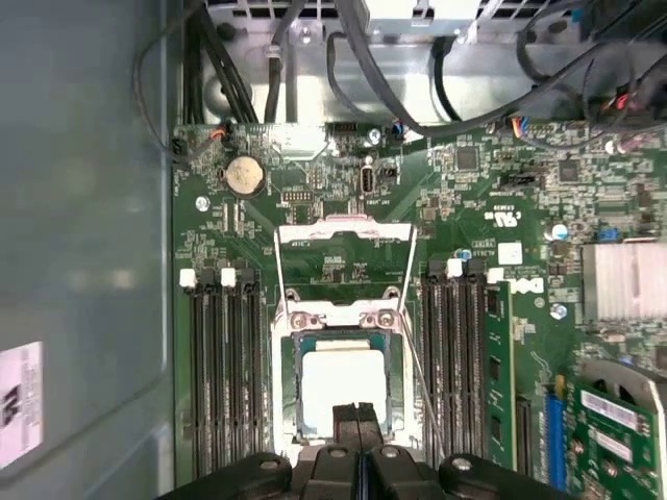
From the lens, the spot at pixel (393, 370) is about 9 inches away.
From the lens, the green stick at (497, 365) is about 8 inches away.
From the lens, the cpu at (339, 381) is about 8 inches away.
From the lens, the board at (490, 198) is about 9 inches away.
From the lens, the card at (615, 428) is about 7 inches away.
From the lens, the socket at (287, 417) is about 9 inches away.
